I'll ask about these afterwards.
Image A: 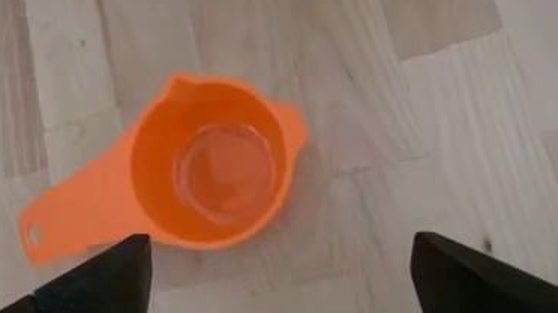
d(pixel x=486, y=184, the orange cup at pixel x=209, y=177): 0.12 metres.
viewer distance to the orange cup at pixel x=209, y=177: 0.23 metres.
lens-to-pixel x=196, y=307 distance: 0.23 metres.
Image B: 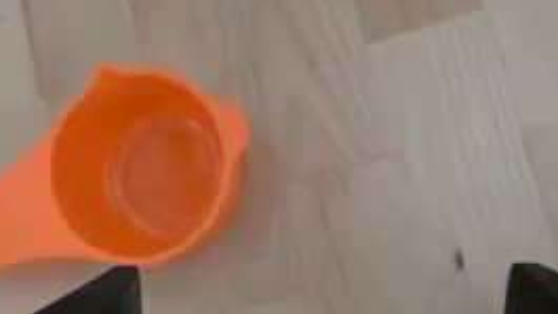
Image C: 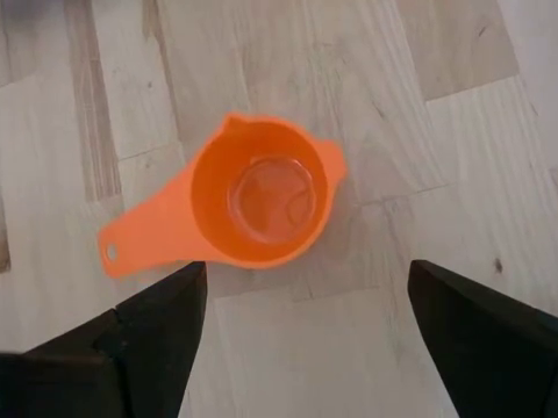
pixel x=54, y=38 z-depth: 0.26 metres.
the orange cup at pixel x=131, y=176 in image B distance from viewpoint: 0.28 metres.
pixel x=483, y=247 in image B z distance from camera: 0.26 metres.
